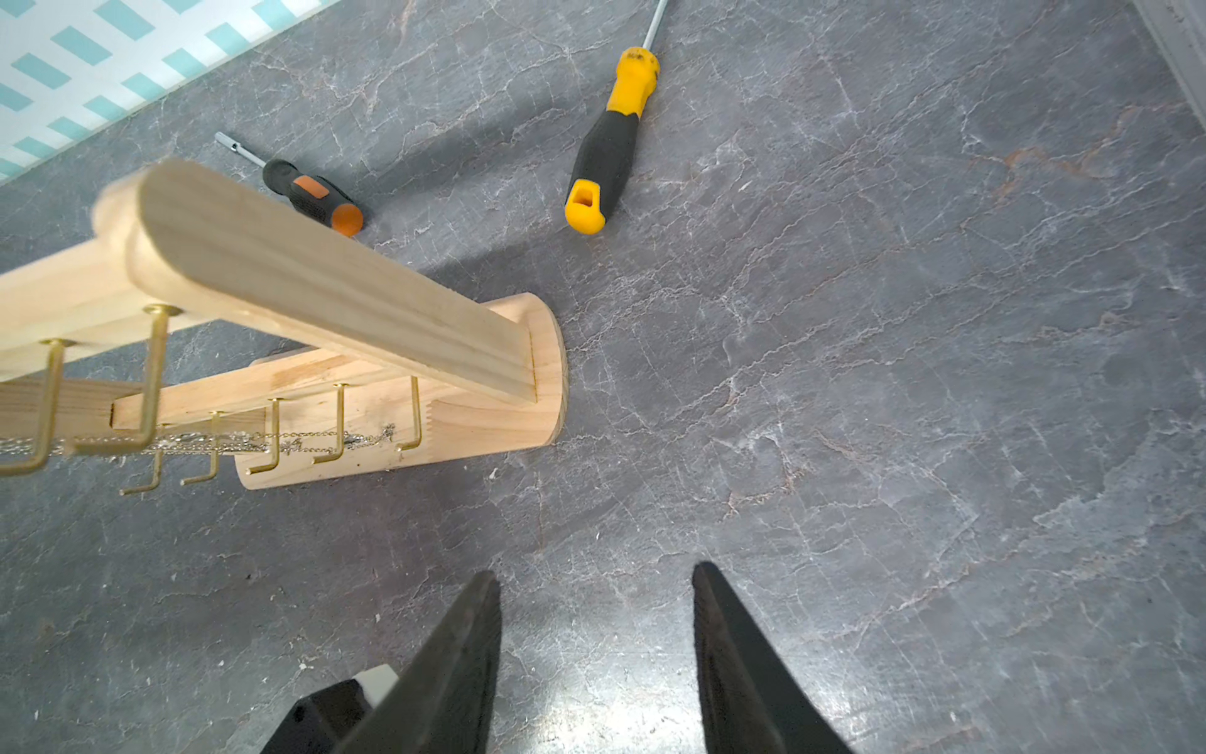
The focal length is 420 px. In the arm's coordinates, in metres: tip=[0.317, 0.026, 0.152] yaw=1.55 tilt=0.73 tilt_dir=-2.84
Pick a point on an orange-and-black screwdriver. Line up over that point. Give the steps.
Orange-and-black screwdriver: at (316, 197)
Going straight down, the gripper lands at: (667, 525)
Gap right in the picture ≈ -0.240 m
Gap up in the picture ≈ 0.204 m
Picture right, in the arm's axes = (cos(yaw), sin(yaw)) = (cos(1.55), sin(1.55)) = (0.021, 1.000)
Picture up, in the arm's axes = (-sin(yaw), cos(yaw)) = (-1.000, 0.021)
Move = gap right * picture right + gap up * picture up = -0.240 * (0.021, 1.000) + 0.204 * (-1.000, 0.021) = (-0.209, -0.236) m
Target = tip + move = (0.317, 0.026) + (-0.209, -0.236) = (0.108, -0.210) m
Length of the move = sqrt((-0.209)^2 + (-0.236)^2) = 0.315 m
Lined up to begin with (within 0.02 m)? 0.315 >= 0.02, so no
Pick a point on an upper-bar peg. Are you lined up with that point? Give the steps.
Upper-bar peg: at (157, 347)
Going straight down, the gripper lands at: (667, 525)
Gap right in the picture ≈ -0.104 m
Gap up in the picture ≈ 0.055 m
Picture right, in the arm's axes = (cos(yaw), sin(yaw)) = (cos(1.55), sin(1.55)) = (0.021, 1.000)
Picture up, in the arm's axes = (-sin(yaw), cos(yaw)) = (-1.000, 0.021)
Move = gap right * picture right + gap up * picture up = -0.104 * (0.021, 1.000) + 0.055 * (-1.000, 0.021) = (-0.057, -0.103) m
Target = tip + move = (0.317, 0.026) + (-0.057, -0.103) = (0.260, -0.077) m
Length of the move = sqrt((-0.057)^2 + (-0.103)^2) = 0.118 m
Lined up (within 0.02 m)? 0.118 >= 0.02, so no
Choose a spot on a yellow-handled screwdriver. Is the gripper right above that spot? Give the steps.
Yellow-handled screwdriver: at (609, 145)
Going straight down, the gripper lands at: (667, 525)
Gap right in the picture ≈ -0.024 m
Gap up in the picture ≈ 0.204 m
Picture right, in the arm's axes = (cos(yaw), sin(yaw)) = (cos(1.55), sin(1.55)) = (0.021, 1.000)
Picture up, in the arm's axes = (-sin(yaw), cos(yaw)) = (-1.000, 0.021)
Move = gap right * picture right + gap up * picture up = -0.024 * (0.021, 1.000) + 0.204 * (-1.000, 0.021) = (-0.205, -0.020) m
Target = tip + move = (0.317, 0.026) + (-0.205, -0.020) = (0.112, 0.006) m
Length of the move = sqrt((-0.205)^2 + (-0.020)^2) = 0.206 m
Lined up (within 0.02 m)? 0.206 >= 0.02, so no
